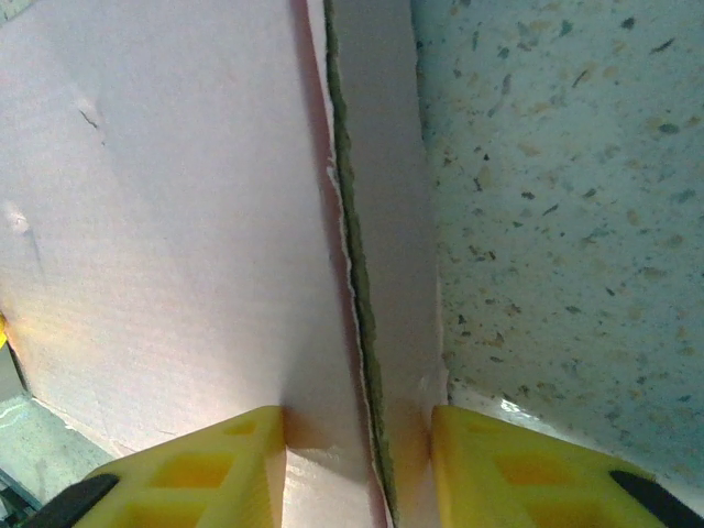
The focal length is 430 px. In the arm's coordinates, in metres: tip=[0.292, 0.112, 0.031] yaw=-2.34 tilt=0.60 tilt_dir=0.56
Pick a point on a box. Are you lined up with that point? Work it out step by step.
Box: pixel (165, 220)
Spot straight below the gripper: (360, 428)
Error right in the image: about -0.052 m
Error up in the image: about 0.041 m
Image right, in the arm's axes = (cos(yaw), sin(yaw)) = (cos(-2.34), sin(-2.34)) = (-0.696, -0.718)
Image up, in the arm's axes = (-sin(yaw), cos(yaw)) = (0.718, -0.696)
Move = error right * image right + error up * image up = -0.052 * (-0.696, -0.718) + 0.041 * (0.718, -0.696) = (0.066, 0.009) m
New position = tip + move = (0.292, 0.112) + (0.066, 0.009) = (0.358, 0.121) m
Length of the move = sqrt(0.066^2 + 0.009^2) = 0.067 m
Lined up (within 0.02 m)? 0.067 >= 0.02, so no
